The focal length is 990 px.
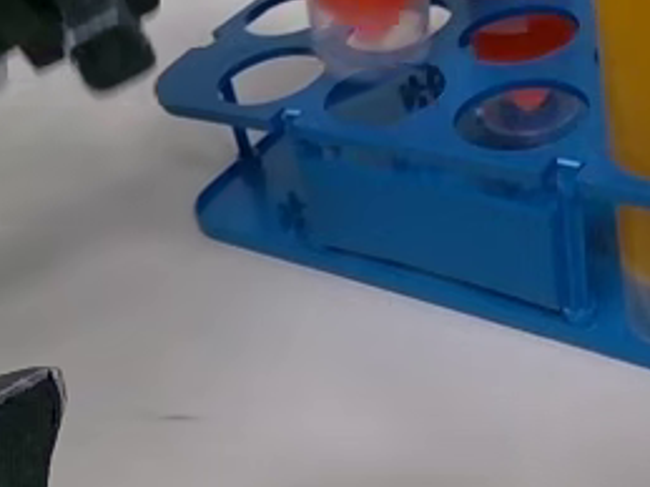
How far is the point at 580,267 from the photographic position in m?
0.210

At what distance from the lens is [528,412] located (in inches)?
7.78

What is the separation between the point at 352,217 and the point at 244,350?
4.2cm

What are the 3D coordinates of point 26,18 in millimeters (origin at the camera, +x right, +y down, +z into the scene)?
(-52, -39, 177)

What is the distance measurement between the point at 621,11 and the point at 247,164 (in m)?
0.135

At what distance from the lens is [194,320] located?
0.245 meters

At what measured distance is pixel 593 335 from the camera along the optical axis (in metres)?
0.209

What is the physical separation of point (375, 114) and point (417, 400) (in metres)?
0.071

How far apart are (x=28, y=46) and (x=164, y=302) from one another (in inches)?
3.31

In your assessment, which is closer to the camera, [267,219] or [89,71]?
[89,71]

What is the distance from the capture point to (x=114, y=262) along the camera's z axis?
0.272 metres

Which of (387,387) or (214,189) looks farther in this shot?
(214,189)

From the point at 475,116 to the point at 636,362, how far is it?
0.067 meters

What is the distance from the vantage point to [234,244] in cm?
26.7

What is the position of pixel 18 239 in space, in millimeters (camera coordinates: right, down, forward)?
(-90, -1, 291)

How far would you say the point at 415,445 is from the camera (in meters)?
0.196

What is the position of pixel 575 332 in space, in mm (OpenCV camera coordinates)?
(53, 19, 211)

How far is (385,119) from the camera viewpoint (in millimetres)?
236

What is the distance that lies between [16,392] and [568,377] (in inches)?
5.51

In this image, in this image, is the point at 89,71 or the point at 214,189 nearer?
the point at 89,71

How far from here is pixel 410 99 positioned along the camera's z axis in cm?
24.9
